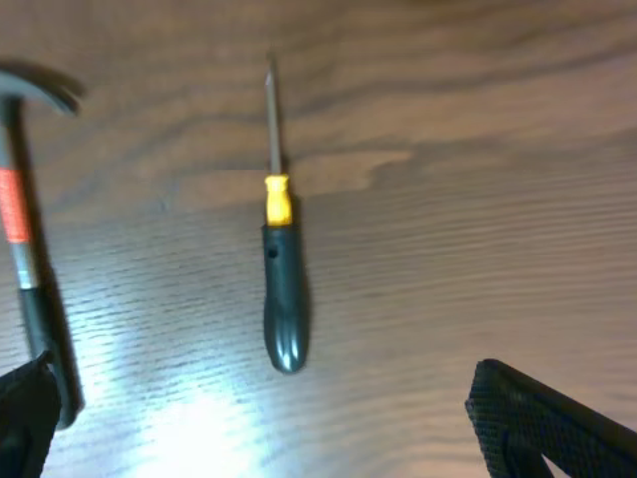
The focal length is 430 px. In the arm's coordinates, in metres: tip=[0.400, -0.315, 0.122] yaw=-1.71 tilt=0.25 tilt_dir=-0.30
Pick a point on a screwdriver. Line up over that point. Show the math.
Screwdriver: at (285, 300)
Spot straight below the gripper: (251, 259)
Offset right in the picture: about 0.017 m
Offset up in the picture: about -0.017 m
Picture right, in the arm's axes = (cos(yaw), sin(yaw)) = (cos(-1.71), sin(-1.71)) = (-0.139, -0.990)
Picture up, in the arm's axes = (-sin(yaw), cos(yaw)) = (0.990, -0.139)
Move = offset right * picture right + offset up * picture up = 0.017 * (-0.139, -0.990) + (-0.017) * (0.990, -0.139) = (-0.019, -0.014) m
Goal = tip + move = (0.400, -0.315) + (-0.019, -0.014) = (0.381, -0.329) m
Length of the move = sqrt((-0.019)^2 + (-0.014)^2) = 0.024 m
Lined up before the move (within 0.02 m)? 0.024 >= 0.02, so no
